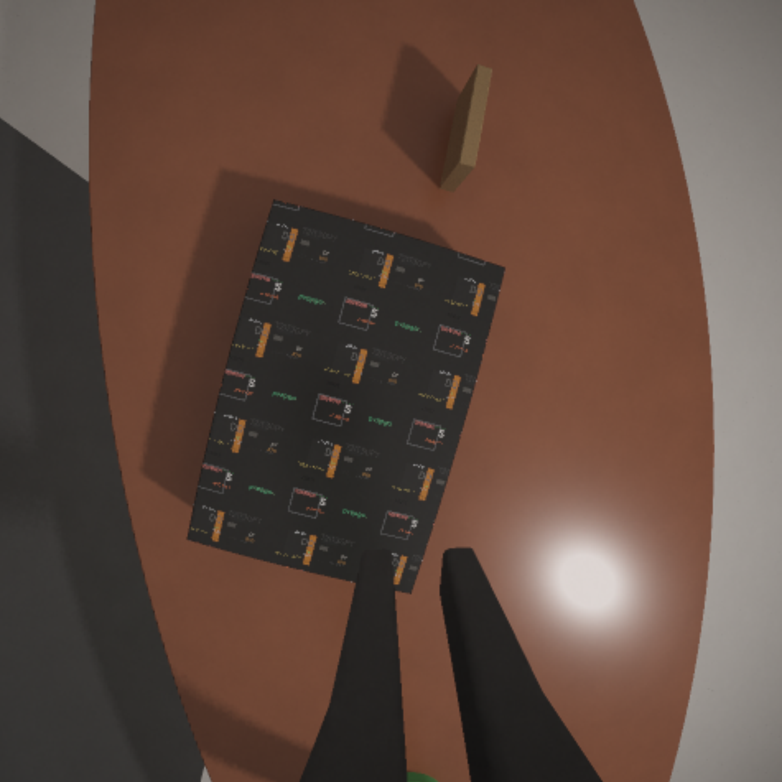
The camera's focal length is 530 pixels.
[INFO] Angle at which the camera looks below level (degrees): 81 deg
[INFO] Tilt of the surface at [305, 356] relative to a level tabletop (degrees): 0 deg
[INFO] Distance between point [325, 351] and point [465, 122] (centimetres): 20.2 centimeters
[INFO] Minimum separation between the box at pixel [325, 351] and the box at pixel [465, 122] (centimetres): 6.4 centimeters
